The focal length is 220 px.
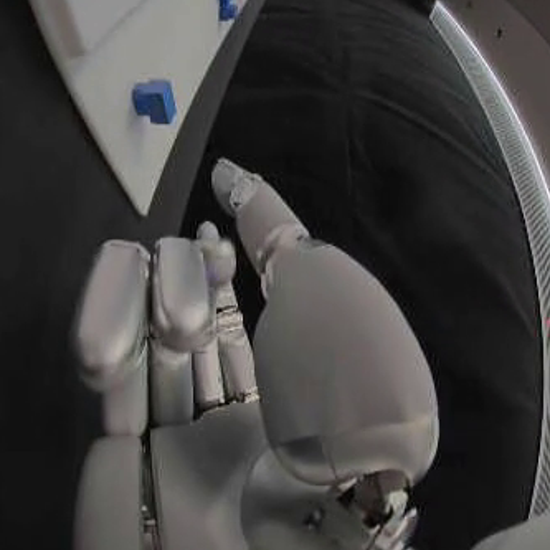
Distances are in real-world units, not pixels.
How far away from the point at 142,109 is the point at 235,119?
753 millimetres

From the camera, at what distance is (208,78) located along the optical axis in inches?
10.00

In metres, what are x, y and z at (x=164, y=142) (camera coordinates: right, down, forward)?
(-0.099, -0.096, 0.171)

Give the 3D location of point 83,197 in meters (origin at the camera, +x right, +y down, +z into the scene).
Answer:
(-0.115, -0.037, 0.100)

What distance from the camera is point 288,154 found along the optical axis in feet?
2.499

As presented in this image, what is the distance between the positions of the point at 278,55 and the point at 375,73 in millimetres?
523

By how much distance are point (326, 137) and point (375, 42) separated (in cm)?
90.2

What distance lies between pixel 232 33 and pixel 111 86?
0.317 meters

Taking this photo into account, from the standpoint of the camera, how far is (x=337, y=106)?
32.61 inches

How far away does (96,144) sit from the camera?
3.93 inches

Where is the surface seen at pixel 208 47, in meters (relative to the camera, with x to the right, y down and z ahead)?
(-0.077, -0.220, 0.205)

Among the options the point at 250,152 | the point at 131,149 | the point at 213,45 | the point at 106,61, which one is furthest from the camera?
the point at 250,152

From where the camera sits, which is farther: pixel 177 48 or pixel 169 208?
pixel 169 208

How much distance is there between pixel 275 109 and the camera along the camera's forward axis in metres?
0.793

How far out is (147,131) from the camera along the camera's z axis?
142 millimetres

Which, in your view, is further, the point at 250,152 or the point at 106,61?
the point at 250,152

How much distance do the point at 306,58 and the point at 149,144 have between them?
1091mm

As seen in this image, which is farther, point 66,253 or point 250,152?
point 250,152

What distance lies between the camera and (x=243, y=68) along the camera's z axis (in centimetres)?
82.7

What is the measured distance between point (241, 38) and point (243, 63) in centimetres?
61.4

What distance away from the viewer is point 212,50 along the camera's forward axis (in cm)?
21.8

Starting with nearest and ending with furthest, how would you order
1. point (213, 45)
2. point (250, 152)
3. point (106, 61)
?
1. point (106, 61)
2. point (213, 45)
3. point (250, 152)

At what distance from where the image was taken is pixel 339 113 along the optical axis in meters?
0.821
